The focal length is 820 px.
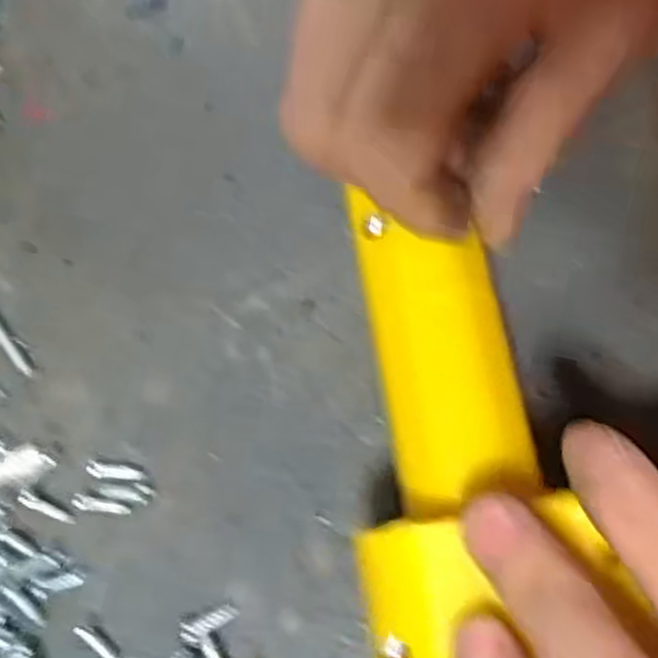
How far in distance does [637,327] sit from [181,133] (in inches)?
5.86

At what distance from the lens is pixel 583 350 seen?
23.1cm

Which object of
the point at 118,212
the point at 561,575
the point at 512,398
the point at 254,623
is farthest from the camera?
the point at 118,212

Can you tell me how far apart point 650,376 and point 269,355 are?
0.11 metres

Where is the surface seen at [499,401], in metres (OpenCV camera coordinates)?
(0.040, 0.016, 0.194)

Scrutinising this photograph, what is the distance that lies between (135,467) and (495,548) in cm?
10.9

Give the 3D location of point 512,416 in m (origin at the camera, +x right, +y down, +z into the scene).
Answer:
(0.043, 0.020, 0.193)

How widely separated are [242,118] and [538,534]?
0.498 feet

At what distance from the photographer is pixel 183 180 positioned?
0.818 feet

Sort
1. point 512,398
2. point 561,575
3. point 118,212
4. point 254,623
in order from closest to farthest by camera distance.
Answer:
point 561,575 → point 512,398 → point 254,623 → point 118,212

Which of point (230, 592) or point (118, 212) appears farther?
point (118, 212)

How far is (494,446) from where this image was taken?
0.19 m

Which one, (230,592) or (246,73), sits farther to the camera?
(246,73)

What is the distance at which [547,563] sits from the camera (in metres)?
0.16

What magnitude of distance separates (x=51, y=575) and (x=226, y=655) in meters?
0.05

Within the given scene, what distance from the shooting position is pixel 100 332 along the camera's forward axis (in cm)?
24.3

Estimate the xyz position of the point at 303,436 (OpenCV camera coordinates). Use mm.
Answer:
(-6, 28, 234)

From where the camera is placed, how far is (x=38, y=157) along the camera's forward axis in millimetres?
256

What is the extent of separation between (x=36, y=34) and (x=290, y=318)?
12.7cm

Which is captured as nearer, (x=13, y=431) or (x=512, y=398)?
(x=512, y=398)

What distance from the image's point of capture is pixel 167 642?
226 millimetres

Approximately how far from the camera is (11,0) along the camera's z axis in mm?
264

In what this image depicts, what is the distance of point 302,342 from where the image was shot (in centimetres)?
23.9
